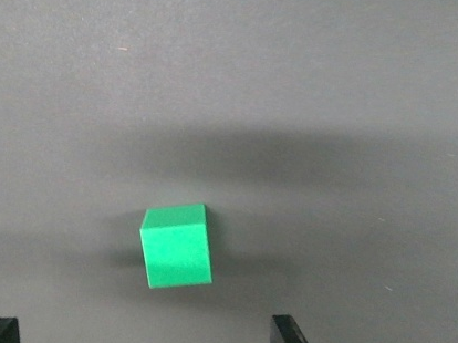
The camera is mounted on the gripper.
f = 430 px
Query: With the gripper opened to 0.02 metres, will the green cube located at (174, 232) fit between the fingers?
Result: no
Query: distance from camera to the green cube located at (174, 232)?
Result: 0.227 metres
